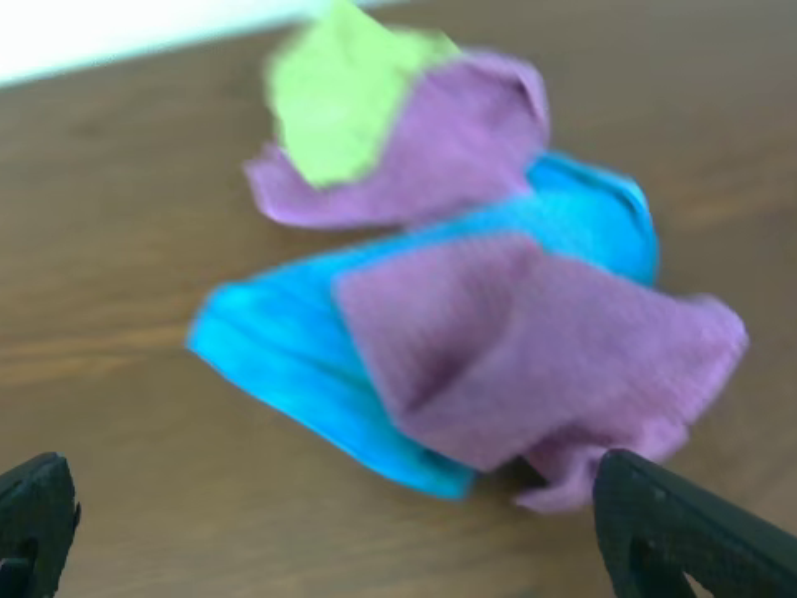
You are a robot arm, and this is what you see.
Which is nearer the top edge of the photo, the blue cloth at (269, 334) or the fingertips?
the blue cloth at (269, 334)

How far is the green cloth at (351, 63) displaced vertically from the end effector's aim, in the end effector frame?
0.062 m up

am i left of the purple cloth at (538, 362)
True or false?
true

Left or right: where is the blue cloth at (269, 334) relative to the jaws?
left

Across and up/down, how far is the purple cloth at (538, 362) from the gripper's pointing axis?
0.095 m right, then 0.056 m down

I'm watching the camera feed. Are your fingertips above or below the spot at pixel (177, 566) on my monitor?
above

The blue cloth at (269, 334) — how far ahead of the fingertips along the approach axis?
0.233 m

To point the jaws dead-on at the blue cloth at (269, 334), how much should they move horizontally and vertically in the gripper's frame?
0.037 m left, then 0.095 m down

